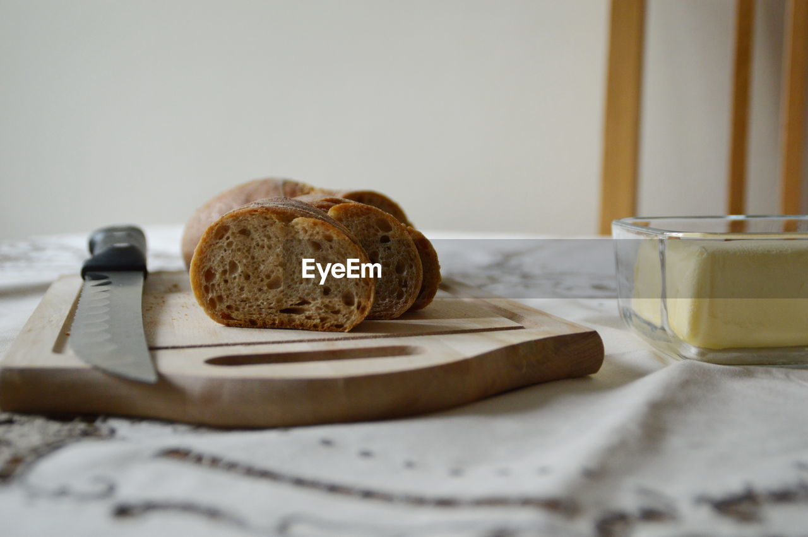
**Question:** Please tell me how long the bread slice near 273,269 is. Answer in m.
**Answer:** 0.103

**Question:** Please tell me how long the cutting board handle slot is. Answer in m.
**Answer:** 0.113

**Question:** open gripper how much for the black knife handle? Answer in m.
**Answer:** 0.033

**Question:** Can you tell whether the kitchen knife is broader than 0.074 m?
**Answer:** No

**Question:** For the log: distance between the kitchen knife near 114,306 and the black knife handle near 116,250? Answer in m.
**Answer:** 0.149

